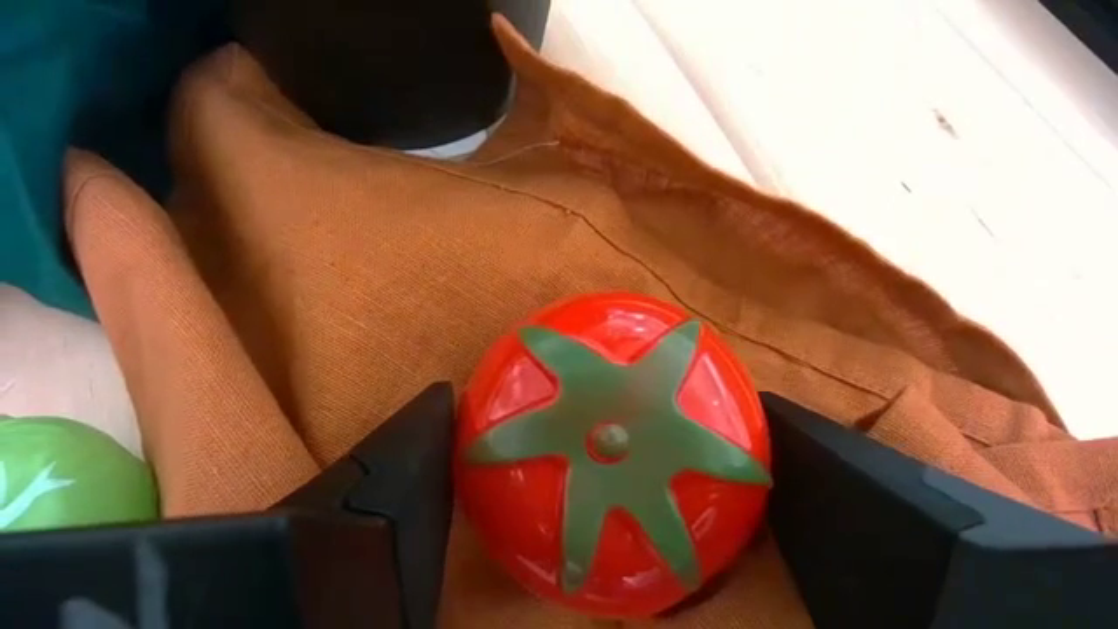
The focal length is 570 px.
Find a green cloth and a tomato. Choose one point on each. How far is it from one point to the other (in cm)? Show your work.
Green cloth: at (95, 53), depth ≈ 12.3 cm
Tomato: at (612, 453), depth ≈ 8.3 cm
Difference across the image ≈ 13.4 cm
Depth difference = 12.3 - 8.3 = 4.0 cm
Total distance = √(difference across the image² + depth difference²) = √(13.4² + 4.0²) = 14.0 cm
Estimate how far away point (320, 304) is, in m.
0.112
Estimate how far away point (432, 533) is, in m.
0.079
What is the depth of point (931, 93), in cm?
18.2
